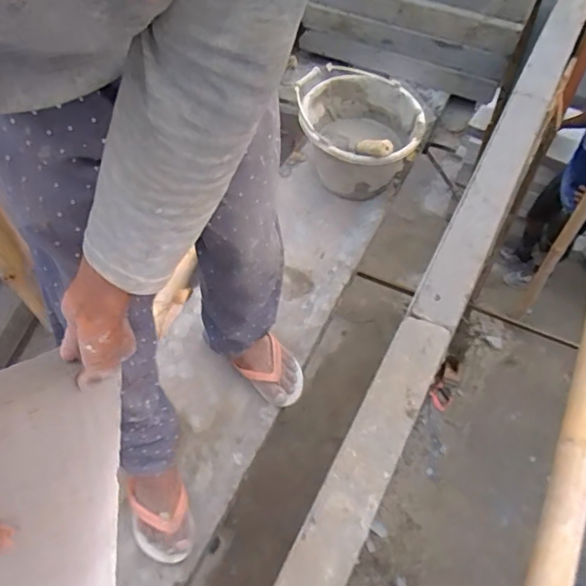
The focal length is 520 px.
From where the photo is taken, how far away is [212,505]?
0.965 m

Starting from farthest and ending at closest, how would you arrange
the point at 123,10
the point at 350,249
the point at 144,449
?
the point at 350,249 → the point at 144,449 → the point at 123,10

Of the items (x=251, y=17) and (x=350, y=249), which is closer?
(x=251, y=17)

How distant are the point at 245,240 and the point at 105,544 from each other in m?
0.427

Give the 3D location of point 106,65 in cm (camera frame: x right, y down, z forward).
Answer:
(-14.3, -17.5, 40.4)

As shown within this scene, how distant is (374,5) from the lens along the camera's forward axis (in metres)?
1.462

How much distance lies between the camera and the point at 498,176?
3.405 feet

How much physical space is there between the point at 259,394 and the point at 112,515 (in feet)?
1.420

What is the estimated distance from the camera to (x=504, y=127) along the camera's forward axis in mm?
1067

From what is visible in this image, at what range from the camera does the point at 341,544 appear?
0.674 meters

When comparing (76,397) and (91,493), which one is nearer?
(76,397)

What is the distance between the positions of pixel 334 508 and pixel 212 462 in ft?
1.213

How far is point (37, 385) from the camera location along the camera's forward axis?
1.691 ft

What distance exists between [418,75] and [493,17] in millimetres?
248

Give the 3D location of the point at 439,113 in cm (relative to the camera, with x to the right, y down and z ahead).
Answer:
(42.9, -52.7, 153.6)

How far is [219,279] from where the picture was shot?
2.491 feet

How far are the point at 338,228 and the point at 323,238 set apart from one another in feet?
0.152

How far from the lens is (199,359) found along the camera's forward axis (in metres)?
1.122

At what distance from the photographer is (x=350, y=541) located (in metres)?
0.679

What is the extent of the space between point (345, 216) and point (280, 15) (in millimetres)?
1016

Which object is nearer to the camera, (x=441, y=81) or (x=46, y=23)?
(x=46, y=23)

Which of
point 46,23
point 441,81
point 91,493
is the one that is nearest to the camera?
point 46,23

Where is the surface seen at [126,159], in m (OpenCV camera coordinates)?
(-0.129, -0.103, 0.405)
